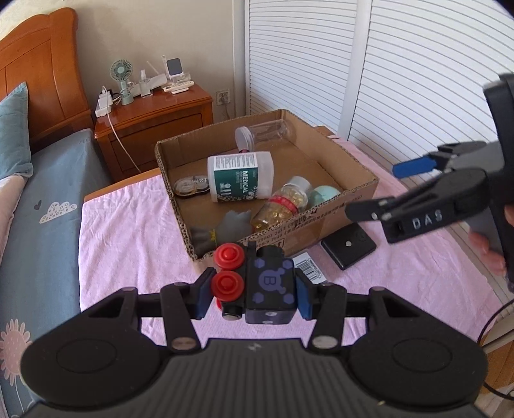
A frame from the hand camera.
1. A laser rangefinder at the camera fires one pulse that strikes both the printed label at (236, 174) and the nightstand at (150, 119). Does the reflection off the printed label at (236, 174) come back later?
no
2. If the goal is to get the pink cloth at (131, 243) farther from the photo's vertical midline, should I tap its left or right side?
right
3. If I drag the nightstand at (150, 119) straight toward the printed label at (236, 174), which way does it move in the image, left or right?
right
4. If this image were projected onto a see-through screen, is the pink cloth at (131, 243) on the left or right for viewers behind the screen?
right
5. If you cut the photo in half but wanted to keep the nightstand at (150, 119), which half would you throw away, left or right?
right
